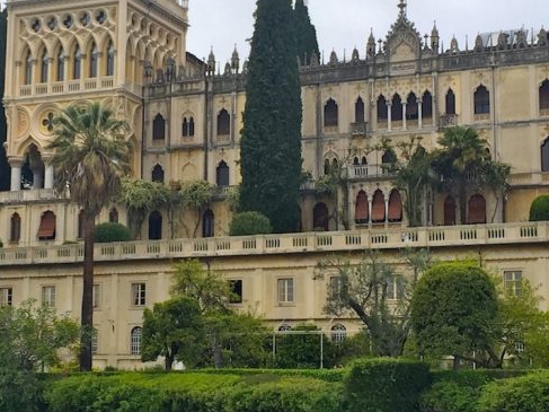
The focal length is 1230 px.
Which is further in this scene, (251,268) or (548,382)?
(251,268)

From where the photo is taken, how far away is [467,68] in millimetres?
74135

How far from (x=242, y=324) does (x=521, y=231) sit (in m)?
13.3

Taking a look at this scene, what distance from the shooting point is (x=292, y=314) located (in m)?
59.5

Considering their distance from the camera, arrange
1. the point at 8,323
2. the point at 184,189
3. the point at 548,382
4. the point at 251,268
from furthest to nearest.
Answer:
the point at 184,189
the point at 251,268
the point at 8,323
the point at 548,382

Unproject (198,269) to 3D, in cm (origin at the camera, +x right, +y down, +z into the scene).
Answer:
(-345, 288, 5593)

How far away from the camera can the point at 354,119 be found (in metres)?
76.7

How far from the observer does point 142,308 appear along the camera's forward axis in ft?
208

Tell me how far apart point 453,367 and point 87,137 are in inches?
890

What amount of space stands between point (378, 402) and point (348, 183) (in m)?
33.2

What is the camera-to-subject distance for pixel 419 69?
75.5m

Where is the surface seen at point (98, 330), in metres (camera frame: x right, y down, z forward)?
(-9.12, 6.43, 63.32)

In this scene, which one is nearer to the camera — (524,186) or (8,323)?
(8,323)

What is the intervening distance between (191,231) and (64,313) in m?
14.4

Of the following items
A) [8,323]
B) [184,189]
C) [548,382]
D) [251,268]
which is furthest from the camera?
[184,189]

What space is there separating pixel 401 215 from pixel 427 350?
28.7 meters

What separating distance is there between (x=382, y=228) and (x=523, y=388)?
2749 cm

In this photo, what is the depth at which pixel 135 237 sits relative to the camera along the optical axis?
249 ft

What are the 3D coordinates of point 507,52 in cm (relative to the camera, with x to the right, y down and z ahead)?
(1378, -908, 7310)

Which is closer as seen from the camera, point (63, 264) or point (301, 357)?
point (301, 357)

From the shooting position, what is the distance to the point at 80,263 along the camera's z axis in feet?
212

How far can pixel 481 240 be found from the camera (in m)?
56.3

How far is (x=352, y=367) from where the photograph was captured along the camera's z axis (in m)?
41.5
